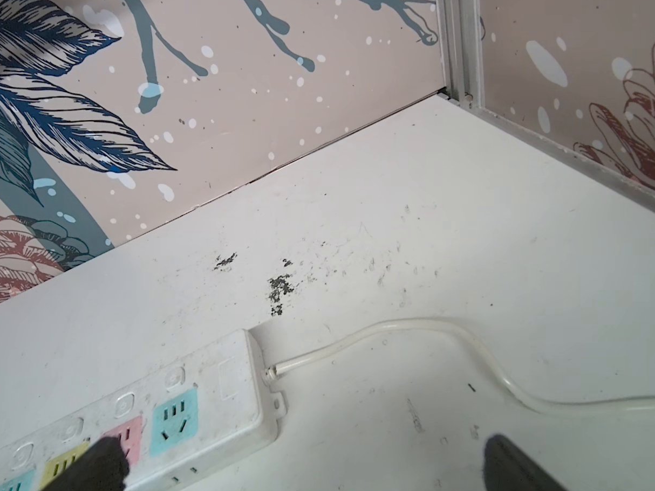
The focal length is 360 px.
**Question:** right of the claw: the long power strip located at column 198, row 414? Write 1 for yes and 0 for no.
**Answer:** 0

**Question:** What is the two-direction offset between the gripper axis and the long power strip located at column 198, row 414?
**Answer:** You'd move 67 millimetres to the left and 115 millimetres down.

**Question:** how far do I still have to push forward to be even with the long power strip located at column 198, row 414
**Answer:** About 108 millimetres along the axis.

